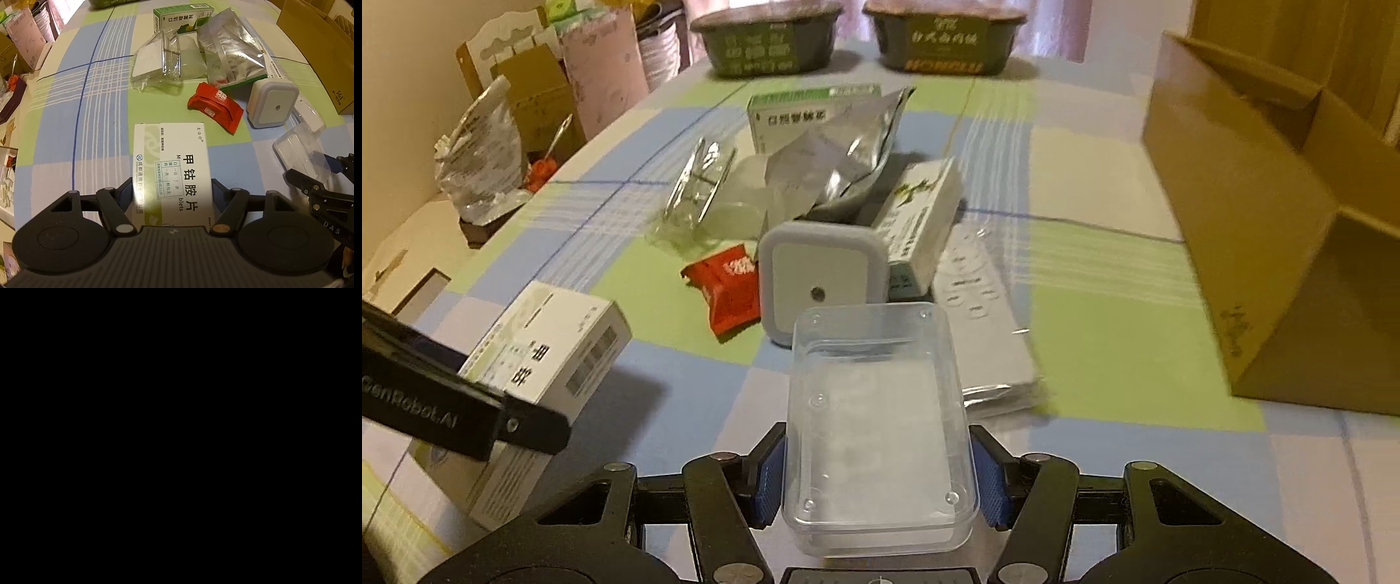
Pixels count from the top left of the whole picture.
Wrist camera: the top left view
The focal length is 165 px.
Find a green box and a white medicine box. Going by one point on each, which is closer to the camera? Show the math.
Green box: pixel (183, 18), depth ≈ 23.8 cm
White medicine box: pixel (173, 168), depth ≈ 14.3 cm
Comparison: 14.3 < 23.8
Closer: white medicine box
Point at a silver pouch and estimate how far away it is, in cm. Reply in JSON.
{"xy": [232, 55], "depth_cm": 18.0}
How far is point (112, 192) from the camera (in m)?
0.101
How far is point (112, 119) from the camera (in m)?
0.197
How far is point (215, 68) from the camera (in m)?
0.203
